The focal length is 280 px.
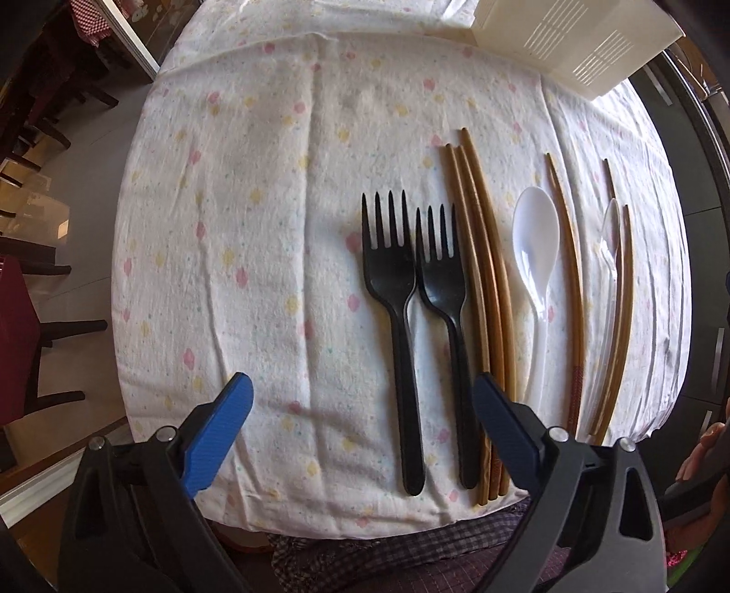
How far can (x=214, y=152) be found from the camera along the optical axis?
0.436 ft

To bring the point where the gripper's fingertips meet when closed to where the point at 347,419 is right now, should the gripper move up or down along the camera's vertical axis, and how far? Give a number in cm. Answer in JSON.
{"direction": "down", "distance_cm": 2.7}

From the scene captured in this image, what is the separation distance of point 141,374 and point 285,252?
0.12m

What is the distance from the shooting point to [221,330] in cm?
13.2

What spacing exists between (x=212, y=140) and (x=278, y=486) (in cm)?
21.0

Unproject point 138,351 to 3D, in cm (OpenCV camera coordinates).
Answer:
(-13.6, 3.1, 12.9)

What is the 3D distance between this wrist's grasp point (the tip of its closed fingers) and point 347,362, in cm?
1.0

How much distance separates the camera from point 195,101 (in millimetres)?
131

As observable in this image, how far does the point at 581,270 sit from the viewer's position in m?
0.15

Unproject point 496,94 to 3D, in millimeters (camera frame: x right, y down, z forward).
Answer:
(96, -148, 144)

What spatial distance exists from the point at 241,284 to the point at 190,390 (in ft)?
0.23

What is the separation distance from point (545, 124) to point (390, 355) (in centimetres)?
20.2

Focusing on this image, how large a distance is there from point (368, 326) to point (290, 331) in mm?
39

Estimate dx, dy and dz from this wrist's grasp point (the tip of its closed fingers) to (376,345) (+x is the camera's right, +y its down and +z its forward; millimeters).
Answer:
(7, -12, 7)

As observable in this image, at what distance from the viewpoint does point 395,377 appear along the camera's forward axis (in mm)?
138

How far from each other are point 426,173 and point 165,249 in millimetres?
155

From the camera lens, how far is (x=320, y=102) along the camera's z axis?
0.448 feet

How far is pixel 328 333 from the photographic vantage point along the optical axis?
136 mm

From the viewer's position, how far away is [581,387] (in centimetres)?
14.2

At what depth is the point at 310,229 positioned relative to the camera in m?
0.14

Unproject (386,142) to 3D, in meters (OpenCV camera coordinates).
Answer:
(0.014, -0.088, 0.139)

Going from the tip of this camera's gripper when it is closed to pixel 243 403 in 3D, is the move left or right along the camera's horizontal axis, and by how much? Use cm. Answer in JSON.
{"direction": "left", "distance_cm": 4.5}
